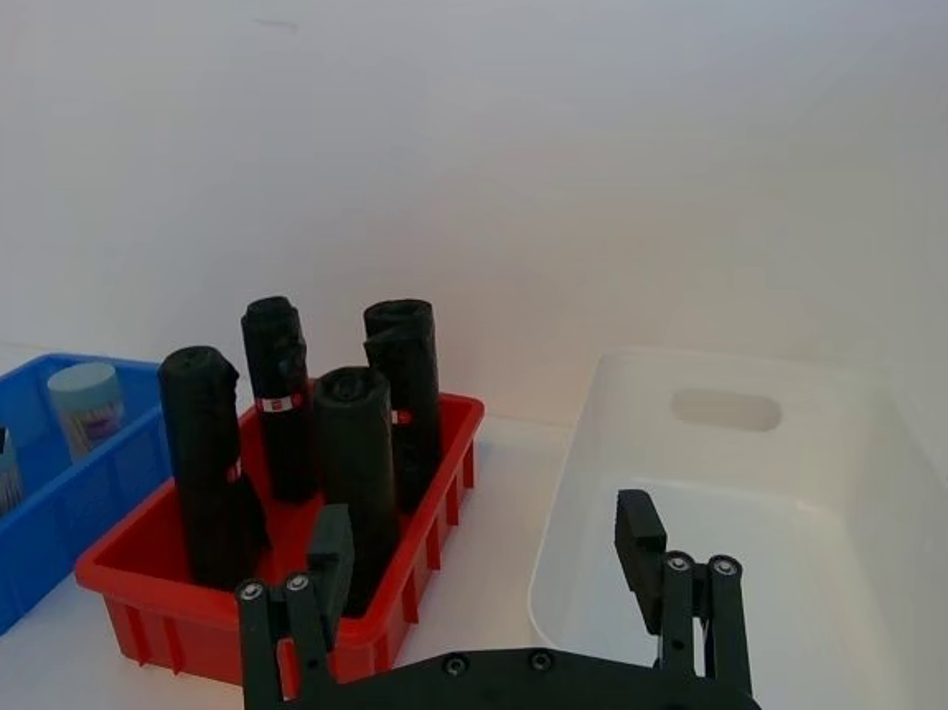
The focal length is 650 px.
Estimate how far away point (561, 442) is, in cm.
58.4
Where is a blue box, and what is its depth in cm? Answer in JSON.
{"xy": [0, 574], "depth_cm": 37.9}
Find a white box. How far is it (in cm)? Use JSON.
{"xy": [792, 470], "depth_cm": 48.0}
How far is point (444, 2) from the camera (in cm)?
50.2
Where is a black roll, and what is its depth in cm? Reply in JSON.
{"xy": [225, 521], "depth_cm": 39.4}
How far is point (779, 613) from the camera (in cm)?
39.3
